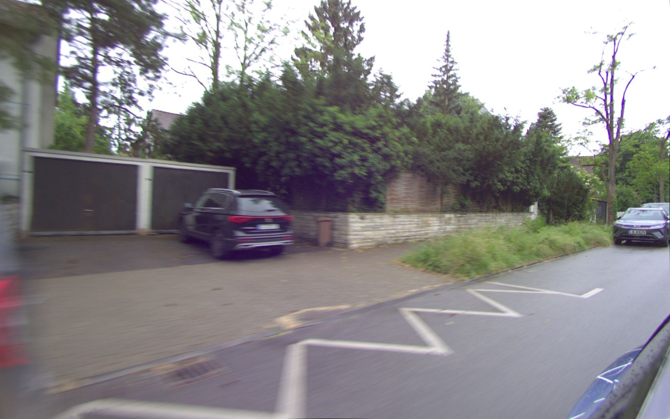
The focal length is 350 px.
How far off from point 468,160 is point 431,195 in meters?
2.71

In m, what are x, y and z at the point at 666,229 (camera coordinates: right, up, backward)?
(13.81, -0.94, -14.24)

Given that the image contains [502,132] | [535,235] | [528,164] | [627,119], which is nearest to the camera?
[535,235]

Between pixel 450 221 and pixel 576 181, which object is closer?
pixel 450 221

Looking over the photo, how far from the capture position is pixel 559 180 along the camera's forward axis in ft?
81.3

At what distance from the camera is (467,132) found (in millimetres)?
17113

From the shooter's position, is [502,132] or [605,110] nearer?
[502,132]

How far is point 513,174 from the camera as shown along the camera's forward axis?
17.0 metres

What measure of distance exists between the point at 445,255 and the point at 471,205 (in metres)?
9.11

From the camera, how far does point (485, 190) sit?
17.3 m

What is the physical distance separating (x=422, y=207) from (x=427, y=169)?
1.50 m

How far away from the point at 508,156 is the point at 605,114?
976 cm

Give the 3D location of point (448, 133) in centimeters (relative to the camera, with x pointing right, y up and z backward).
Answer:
(511, 298, -1496)

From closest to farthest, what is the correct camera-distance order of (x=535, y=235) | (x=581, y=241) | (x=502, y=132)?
(x=535, y=235)
(x=581, y=241)
(x=502, y=132)

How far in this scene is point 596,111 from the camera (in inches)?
899

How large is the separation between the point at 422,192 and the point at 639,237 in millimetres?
9756

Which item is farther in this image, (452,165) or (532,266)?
(452,165)

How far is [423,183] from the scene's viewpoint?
14074mm

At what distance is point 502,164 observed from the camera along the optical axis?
1489 cm

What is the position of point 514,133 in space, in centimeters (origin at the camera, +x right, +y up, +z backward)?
(831, 310, -1565)

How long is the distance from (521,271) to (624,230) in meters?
10.7

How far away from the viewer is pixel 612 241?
47.9ft

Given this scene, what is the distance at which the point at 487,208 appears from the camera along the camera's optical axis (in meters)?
17.5
